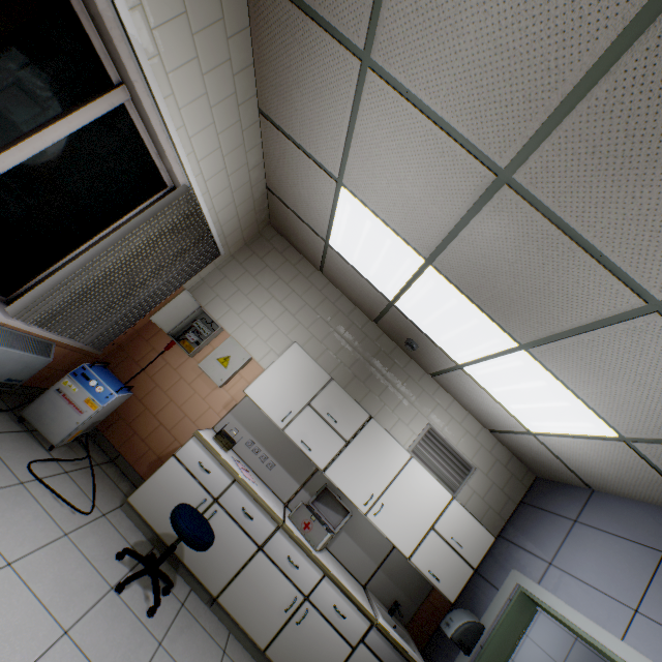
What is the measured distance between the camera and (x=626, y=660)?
2.20 meters

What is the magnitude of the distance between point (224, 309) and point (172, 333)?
26.8 inches

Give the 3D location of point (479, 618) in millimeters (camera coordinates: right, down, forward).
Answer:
(1479, 2861, 3299)

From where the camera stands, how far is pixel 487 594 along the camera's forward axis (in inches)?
135

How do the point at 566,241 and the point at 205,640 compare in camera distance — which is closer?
the point at 566,241

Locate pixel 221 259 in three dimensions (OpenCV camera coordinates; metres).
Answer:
(-1.43, -0.94, 4.32)

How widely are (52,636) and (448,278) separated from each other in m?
3.31

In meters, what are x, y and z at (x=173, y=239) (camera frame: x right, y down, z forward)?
(-1.47, -0.86, 3.09)

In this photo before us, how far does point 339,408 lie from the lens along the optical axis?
3.67m

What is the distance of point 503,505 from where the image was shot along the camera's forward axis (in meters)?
4.04

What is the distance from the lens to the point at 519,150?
161 centimetres

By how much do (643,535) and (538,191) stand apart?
2.99 meters

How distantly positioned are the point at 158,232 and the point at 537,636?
347 inches

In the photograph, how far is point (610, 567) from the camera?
2.71m

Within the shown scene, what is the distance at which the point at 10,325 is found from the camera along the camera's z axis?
2.60m

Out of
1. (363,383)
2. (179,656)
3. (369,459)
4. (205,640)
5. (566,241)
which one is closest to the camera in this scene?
(566,241)

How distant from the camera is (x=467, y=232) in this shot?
7.16 ft

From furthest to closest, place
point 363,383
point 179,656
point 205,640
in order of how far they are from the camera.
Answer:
1. point 363,383
2. point 205,640
3. point 179,656

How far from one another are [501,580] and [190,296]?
454 centimetres

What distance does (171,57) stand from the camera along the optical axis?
2.05m

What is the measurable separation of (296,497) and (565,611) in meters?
2.58

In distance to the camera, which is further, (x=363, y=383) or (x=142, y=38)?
(x=363, y=383)

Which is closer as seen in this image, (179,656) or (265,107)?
(179,656)
